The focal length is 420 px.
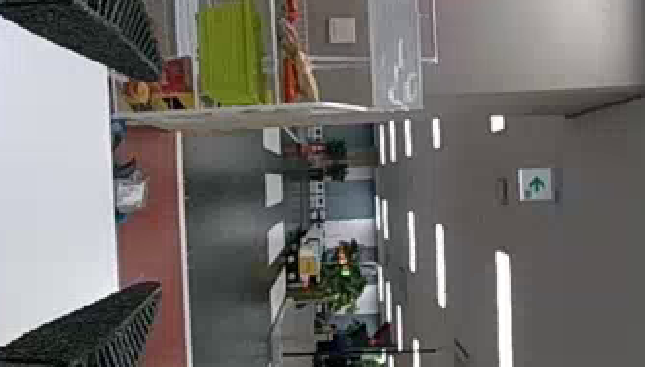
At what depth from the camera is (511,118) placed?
151.63 inches

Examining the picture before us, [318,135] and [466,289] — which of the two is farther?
[318,135]

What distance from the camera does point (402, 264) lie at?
9.318 metres

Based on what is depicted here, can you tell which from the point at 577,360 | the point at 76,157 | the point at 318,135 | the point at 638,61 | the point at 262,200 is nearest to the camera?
the point at 76,157

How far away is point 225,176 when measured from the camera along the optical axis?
443.9cm

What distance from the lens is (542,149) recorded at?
330.1 centimetres

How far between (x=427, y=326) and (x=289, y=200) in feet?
11.994

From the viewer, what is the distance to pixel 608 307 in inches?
101.10

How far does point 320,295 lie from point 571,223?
6472 millimetres

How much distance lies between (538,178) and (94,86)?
3115 millimetres

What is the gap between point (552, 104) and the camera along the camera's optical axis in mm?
2425

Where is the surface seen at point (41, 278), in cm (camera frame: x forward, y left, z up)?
(41.9, 28.0, -9.4)

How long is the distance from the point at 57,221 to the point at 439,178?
6.395 metres

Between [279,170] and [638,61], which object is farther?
[279,170]

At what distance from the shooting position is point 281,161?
28.057 feet

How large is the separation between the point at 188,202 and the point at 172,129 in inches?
27.80

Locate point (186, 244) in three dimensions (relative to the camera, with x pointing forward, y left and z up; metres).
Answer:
(3.135, 1.011, -0.456)

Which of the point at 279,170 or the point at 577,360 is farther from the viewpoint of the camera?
the point at 279,170

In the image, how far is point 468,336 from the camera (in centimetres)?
532.5

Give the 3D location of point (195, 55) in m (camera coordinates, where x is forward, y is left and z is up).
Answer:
(1.468, 0.441, 0.445)

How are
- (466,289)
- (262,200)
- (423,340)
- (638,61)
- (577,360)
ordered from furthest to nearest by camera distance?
(423,340)
(262,200)
(466,289)
(577,360)
(638,61)

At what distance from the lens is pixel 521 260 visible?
3773mm

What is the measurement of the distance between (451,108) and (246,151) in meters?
3.468
